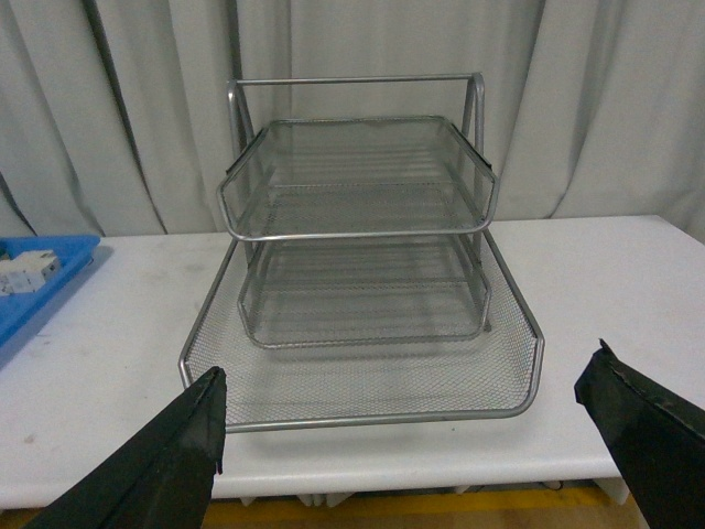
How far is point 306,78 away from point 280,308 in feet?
1.016

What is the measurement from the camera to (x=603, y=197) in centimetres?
73.1

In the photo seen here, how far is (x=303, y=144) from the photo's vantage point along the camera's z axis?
2.211 ft

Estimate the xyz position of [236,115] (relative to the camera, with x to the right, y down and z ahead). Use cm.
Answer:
(-13.8, -18.3, 51.6)

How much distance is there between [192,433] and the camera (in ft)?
0.265

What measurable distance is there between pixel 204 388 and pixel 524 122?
0.691 m

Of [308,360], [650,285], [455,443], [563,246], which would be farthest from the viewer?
[563,246]

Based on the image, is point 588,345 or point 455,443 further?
point 588,345

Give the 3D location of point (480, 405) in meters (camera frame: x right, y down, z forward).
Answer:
(0.091, 0.096, 0.311)

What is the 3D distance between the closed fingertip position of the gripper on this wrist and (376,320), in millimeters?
445

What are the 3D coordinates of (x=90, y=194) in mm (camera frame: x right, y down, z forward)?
(-427, -123, 709)

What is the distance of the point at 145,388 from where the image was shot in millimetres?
459

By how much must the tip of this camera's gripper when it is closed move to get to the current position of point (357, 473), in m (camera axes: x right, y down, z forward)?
(-0.004, 0.147, 0.263)

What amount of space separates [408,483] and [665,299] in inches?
17.40

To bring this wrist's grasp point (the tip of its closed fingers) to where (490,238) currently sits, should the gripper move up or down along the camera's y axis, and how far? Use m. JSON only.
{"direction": "up", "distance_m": 0.054}

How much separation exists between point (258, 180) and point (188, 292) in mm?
190

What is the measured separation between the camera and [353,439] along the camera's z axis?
39.3 cm

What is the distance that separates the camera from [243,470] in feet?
1.211

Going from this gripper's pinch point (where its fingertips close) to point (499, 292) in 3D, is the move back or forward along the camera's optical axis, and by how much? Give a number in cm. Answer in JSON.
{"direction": "forward", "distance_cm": 29.3}

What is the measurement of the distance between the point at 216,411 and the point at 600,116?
71.9 centimetres

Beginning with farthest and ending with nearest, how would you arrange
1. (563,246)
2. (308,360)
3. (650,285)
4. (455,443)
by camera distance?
(563,246) → (650,285) → (308,360) → (455,443)

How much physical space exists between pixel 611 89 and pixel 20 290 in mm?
875

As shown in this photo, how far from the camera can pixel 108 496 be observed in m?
0.064

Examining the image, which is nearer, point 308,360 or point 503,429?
point 503,429

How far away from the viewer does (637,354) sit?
1.582 feet

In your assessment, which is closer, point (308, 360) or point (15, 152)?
point (308, 360)

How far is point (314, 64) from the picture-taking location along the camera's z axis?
0.615 metres
